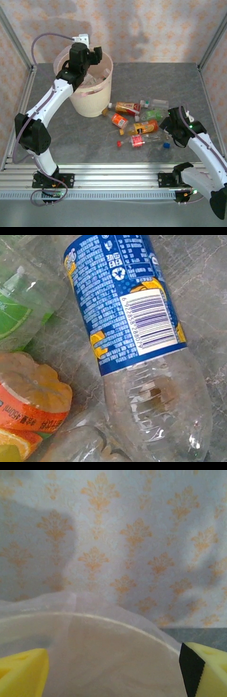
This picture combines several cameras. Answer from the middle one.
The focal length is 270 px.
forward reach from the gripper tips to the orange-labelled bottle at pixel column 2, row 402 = 0.058 m
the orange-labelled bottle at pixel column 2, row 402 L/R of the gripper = left
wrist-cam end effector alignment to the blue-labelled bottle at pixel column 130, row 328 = left: 0.009 m, up: 0.026 m
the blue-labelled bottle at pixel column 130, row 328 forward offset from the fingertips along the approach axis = 0.065 m
